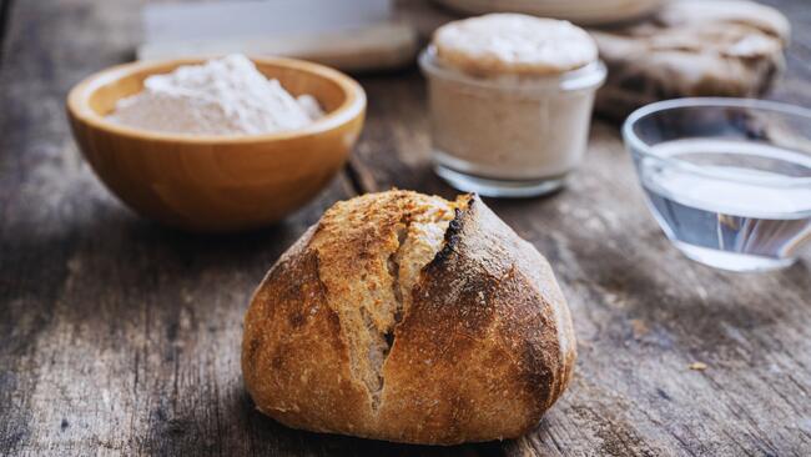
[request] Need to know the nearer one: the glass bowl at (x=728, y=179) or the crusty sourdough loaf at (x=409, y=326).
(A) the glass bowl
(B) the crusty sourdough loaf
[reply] (B) the crusty sourdough loaf
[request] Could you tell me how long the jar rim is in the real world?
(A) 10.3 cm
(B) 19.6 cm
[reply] (A) 10.3 cm
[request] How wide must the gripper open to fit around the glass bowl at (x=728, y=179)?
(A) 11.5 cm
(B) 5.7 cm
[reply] (A) 11.5 cm
